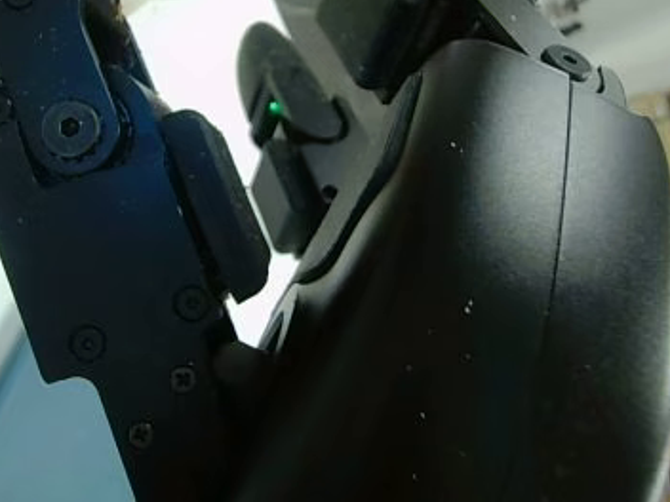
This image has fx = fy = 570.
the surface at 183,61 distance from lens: 371 millimeters
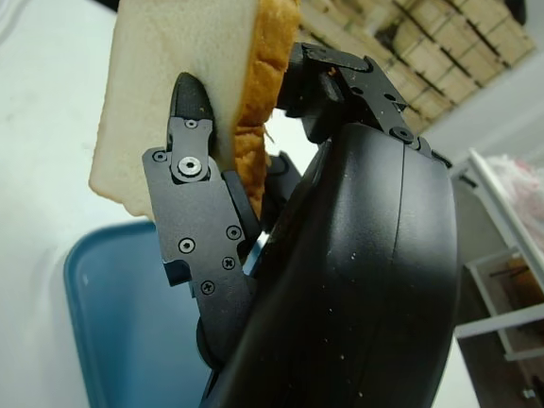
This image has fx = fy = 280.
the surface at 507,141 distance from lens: 3136 millimeters
